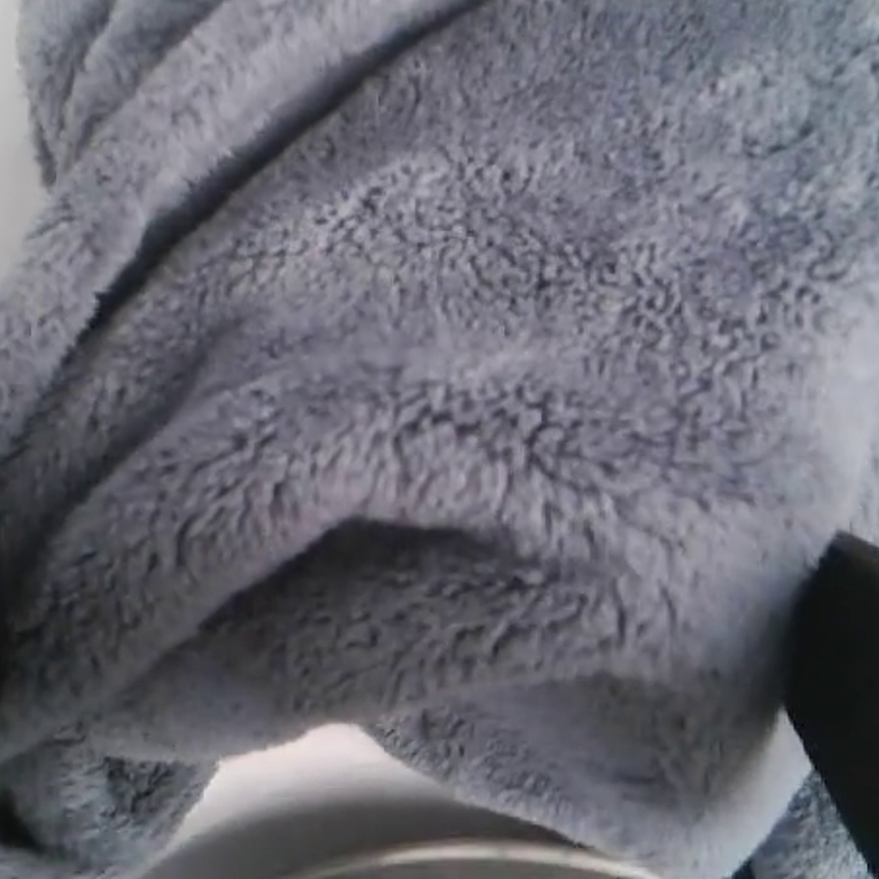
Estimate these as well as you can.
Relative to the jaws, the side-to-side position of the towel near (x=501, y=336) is 0.012m to the right.
